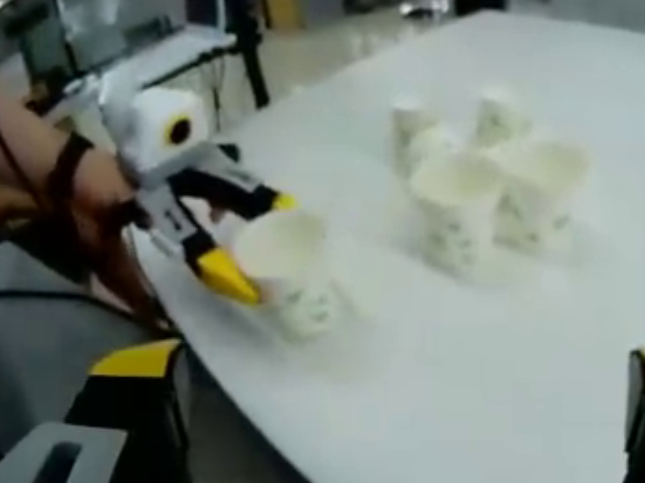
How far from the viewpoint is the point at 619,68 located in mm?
554

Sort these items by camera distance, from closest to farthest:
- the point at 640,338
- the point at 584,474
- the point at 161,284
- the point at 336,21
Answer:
the point at 584,474
the point at 640,338
the point at 161,284
the point at 336,21

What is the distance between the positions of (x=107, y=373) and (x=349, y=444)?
0.193 meters

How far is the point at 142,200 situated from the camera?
11.42 inches

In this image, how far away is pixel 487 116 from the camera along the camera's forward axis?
379 mm

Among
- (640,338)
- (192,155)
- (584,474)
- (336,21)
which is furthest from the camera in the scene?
(336,21)

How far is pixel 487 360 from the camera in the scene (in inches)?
10.00

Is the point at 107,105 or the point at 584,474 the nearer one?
the point at 584,474

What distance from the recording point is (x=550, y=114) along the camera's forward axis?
1.558ft

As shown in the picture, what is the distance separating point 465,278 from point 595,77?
53.4 cm

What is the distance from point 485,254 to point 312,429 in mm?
201

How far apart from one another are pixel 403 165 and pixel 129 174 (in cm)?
29.6

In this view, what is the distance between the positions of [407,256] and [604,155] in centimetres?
28.1

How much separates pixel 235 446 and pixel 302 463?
0.180 ft

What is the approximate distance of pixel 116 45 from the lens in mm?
4612

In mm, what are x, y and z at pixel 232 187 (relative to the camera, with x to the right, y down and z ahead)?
(-77, -43, 328)

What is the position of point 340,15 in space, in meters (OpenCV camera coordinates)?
(0.137, -2.980, 4.678)

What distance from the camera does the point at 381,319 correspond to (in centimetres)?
30.8

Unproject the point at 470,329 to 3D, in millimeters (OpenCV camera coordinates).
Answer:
(107, 68, 278)

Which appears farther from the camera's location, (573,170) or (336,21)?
(336,21)

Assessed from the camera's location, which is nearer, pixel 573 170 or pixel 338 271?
pixel 573 170

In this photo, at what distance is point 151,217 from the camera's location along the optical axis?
0.284m

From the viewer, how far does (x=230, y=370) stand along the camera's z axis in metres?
0.307
